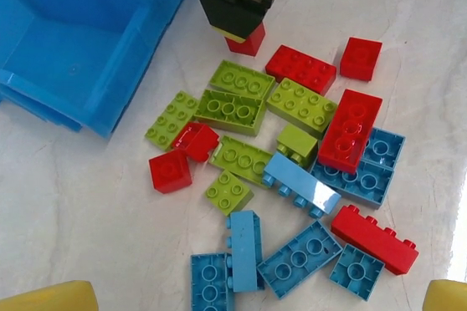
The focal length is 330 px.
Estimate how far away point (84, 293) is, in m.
0.088
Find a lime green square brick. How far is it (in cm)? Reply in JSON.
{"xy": [227, 193], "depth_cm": 29.3}
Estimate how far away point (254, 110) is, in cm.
32.6
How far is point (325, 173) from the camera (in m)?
0.283
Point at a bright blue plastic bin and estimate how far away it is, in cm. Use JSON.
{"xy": [79, 34], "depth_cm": 41.8}
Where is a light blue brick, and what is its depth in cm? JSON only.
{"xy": [313, 247], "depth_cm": 26.7}
